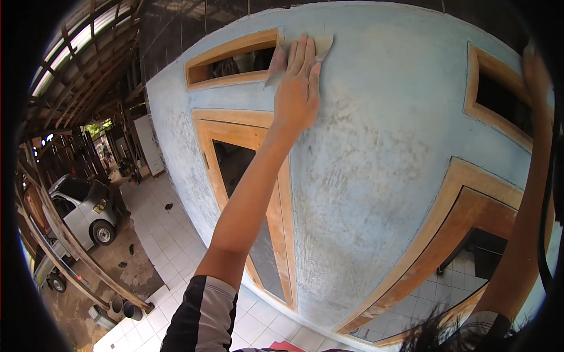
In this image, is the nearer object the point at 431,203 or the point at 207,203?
the point at 431,203

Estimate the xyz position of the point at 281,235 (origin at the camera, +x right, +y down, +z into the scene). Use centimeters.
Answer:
(-3.6, 20.4, 64.8)

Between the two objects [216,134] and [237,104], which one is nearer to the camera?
[237,104]

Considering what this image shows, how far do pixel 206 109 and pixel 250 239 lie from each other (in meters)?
0.468

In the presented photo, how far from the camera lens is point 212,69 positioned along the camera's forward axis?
1.978 ft

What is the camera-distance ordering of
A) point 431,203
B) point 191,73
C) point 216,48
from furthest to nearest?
point 191,73 → point 216,48 → point 431,203

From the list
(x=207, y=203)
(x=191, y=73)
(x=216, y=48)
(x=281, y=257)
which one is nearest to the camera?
(x=216, y=48)

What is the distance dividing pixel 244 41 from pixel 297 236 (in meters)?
0.600

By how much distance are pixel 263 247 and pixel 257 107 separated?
0.674 meters

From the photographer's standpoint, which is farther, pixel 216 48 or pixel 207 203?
pixel 207 203

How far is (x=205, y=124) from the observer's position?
1.895 feet

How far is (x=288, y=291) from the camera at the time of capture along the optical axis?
1.010 meters

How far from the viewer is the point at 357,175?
1.124 feet

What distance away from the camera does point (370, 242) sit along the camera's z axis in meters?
0.404

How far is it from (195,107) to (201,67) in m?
0.161

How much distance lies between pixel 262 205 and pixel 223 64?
0.627 meters

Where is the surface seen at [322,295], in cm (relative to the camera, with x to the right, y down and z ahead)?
(15.0, 56.0, 73.8)

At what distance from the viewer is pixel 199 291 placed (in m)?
0.218

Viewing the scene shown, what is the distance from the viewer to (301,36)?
249 millimetres

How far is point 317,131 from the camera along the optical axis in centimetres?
34.9

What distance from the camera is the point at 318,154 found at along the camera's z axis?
374 millimetres

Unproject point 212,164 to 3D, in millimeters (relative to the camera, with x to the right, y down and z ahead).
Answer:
(-333, -67, 702)

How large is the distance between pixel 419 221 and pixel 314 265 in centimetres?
43.7
